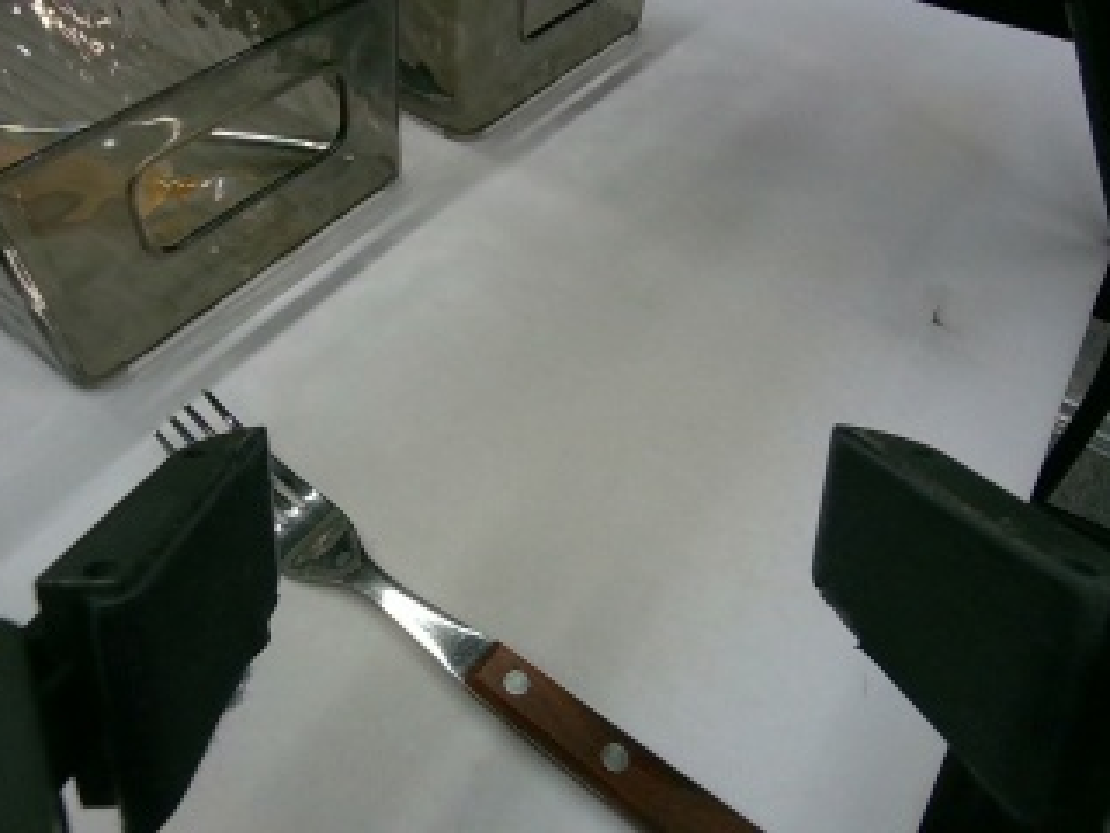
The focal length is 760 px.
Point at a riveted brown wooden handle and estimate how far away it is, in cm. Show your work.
Location: (626, 772)
Endpoints: (589, 786), (626, 735)
Apparent size = √((626 − 589)² + (786 − 735)²) = 63 px
Actual size ≈ 1.3 cm
Depth = focal length × actual size / apparent size = 760 × 1.3 / 63 = 15.7 cm
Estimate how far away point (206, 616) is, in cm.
7.8
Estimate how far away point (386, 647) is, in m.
0.19
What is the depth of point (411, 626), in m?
0.19
